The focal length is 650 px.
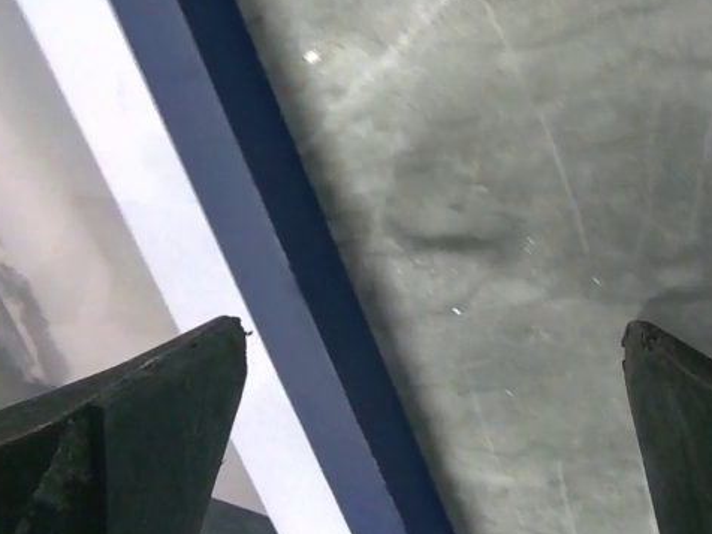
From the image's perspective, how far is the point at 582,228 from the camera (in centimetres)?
14.1

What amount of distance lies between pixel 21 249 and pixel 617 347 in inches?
8.08

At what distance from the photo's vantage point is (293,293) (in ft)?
0.562

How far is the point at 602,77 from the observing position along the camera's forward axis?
127mm

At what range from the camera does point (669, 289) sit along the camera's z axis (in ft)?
0.446

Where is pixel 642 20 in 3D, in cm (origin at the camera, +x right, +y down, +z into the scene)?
(5.6, -4.8, 11.8)

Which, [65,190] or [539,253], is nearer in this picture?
[539,253]

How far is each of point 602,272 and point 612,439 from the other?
46 millimetres

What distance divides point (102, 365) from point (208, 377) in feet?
0.435

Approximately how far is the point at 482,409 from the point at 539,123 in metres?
0.081

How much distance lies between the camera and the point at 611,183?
134 mm

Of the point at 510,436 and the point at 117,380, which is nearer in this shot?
the point at 117,380

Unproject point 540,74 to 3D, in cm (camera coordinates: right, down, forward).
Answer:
(3.9, -4.1, 13.3)

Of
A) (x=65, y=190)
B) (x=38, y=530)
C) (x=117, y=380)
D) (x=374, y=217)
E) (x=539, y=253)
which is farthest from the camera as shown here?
(x=65, y=190)

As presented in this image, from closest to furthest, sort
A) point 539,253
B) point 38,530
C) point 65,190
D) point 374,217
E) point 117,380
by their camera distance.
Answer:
point 38,530 → point 117,380 → point 539,253 → point 374,217 → point 65,190

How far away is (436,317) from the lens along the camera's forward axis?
17.2cm

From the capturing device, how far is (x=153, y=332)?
22.6 cm

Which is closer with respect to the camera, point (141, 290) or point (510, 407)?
point (510, 407)

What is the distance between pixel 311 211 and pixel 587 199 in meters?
0.073

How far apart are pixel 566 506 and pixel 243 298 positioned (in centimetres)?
10.7

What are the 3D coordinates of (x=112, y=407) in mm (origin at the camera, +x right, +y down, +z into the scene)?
(-34, 20, 100)

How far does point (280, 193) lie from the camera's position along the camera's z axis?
16.9cm

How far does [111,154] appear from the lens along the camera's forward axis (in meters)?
0.198
